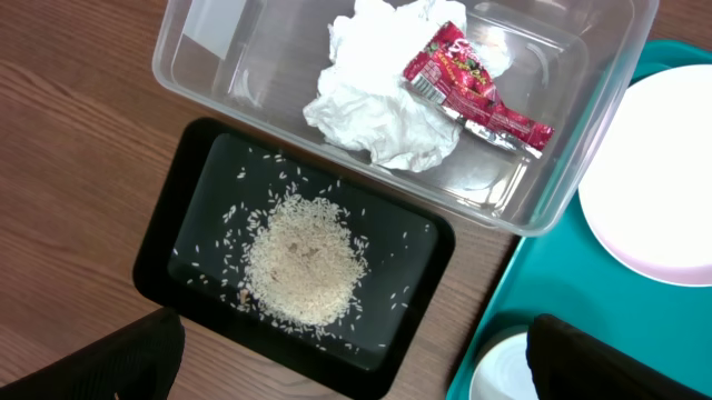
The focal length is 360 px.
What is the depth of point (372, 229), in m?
0.357
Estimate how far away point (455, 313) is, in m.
0.355
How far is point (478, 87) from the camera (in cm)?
31.3
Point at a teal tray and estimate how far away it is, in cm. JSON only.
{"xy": [564, 281], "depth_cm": 33.7}
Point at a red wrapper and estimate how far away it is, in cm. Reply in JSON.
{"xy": [448, 77], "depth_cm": 31.3}
